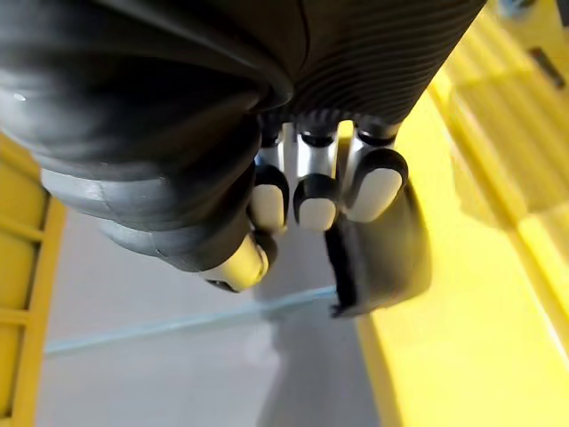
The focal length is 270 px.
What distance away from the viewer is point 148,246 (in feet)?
0.234

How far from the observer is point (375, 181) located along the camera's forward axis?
10.7cm

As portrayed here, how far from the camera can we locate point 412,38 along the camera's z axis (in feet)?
0.209

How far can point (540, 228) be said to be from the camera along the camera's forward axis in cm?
12.7

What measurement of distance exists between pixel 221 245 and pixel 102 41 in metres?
0.050

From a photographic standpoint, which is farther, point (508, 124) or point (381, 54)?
point (508, 124)

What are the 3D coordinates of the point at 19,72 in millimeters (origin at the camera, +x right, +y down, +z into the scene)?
(-40, -24, 40)

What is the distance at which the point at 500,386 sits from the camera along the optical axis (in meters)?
0.146

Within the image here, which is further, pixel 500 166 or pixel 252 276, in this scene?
pixel 500 166

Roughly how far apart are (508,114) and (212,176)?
181 mm

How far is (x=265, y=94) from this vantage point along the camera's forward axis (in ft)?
0.209

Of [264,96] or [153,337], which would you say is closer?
[264,96]

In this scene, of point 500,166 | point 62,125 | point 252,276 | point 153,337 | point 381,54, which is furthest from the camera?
point 153,337

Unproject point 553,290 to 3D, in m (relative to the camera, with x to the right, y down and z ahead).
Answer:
(0.124, 0.029, 0.119)

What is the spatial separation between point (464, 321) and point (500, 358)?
29mm

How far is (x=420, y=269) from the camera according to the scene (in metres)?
0.207

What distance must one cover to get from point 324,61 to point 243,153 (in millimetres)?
32

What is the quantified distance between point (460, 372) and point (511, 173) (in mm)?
133

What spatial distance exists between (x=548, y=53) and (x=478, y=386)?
201mm

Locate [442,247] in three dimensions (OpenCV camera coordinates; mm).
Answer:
(114, 15, 187)

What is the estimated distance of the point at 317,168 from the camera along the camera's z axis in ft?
0.389

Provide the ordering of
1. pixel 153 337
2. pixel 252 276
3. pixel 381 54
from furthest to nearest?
pixel 153 337 → pixel 252 276 → pixel 381 54

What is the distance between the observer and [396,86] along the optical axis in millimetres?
79
